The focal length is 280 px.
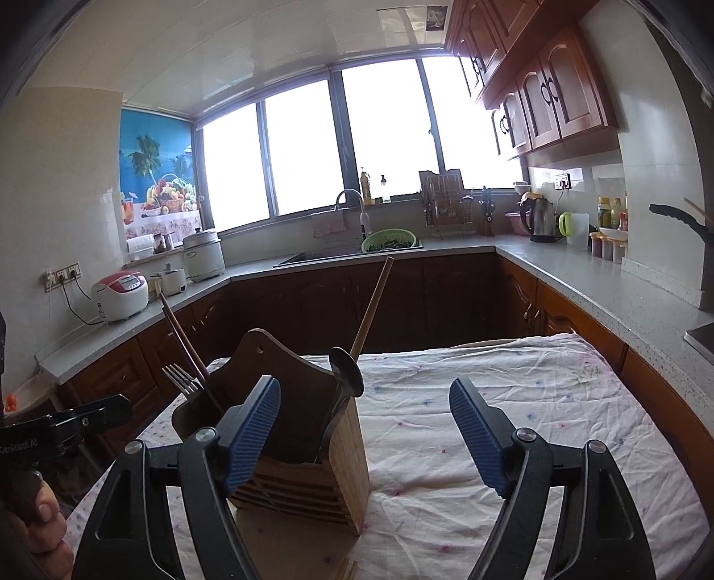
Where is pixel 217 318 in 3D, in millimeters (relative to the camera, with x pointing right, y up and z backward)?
(-779, -64, -1331)

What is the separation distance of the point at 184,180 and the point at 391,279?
1.956m

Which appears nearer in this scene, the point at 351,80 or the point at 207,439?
the point at 207,439

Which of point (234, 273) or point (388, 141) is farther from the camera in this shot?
point (388, 141)

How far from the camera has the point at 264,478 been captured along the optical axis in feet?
0.559

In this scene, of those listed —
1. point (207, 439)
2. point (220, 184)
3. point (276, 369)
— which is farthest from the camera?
point (220, 184)

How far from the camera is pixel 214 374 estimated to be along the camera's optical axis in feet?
0.732

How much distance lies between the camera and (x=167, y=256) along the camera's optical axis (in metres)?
1.517

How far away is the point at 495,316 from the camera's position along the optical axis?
123.5 centimetres

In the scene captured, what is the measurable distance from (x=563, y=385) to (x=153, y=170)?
2457 mm

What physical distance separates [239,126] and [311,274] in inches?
65.93

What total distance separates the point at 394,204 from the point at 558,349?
4.891 ft

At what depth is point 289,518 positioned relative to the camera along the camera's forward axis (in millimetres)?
196

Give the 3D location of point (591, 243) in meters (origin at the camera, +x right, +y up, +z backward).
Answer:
(1.001, 0.274, -0.874)

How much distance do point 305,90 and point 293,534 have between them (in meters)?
2.473

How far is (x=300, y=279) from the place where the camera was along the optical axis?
138.0 cm

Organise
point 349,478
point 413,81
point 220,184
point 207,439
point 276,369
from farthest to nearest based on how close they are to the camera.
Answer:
point 220,184 > point 413,81 > point 276,369 > point 349,478 > point 207,439

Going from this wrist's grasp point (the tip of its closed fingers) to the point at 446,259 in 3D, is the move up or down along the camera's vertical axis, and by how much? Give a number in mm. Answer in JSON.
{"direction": "up", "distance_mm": 253}

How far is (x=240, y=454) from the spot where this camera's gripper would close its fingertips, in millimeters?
72

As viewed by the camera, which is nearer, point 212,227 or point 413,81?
point 413,81

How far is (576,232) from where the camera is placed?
87.9 centimetres

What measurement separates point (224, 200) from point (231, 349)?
1425 millimetres

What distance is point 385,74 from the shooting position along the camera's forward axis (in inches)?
60.55

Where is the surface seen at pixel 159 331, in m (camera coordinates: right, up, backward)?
(-0.867, -0.108, -0.936)

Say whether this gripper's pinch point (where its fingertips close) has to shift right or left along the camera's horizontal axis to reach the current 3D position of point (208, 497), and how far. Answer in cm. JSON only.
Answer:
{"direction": "left", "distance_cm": 3.8}

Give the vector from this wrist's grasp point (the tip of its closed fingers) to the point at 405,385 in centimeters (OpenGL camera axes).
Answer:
(6.4, -8.3, -27.4)

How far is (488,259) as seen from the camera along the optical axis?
1171mm
